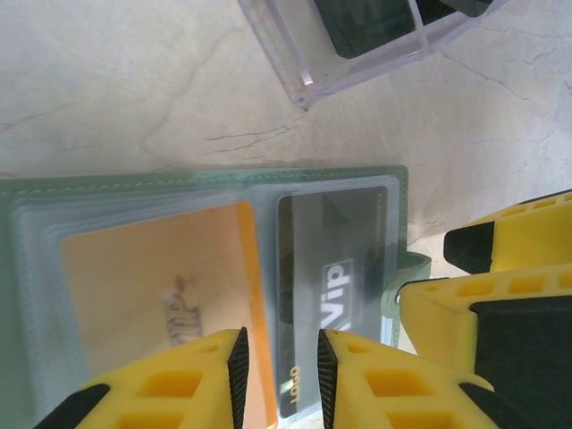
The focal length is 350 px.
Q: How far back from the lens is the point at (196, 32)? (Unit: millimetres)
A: 109 mm
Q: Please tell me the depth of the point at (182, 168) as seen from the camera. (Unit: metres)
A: 0.112 m
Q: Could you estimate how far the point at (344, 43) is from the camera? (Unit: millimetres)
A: 125 mm
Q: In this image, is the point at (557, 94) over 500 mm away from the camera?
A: no
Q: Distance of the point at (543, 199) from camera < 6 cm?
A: no
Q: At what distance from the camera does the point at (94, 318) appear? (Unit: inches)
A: 4.1 in
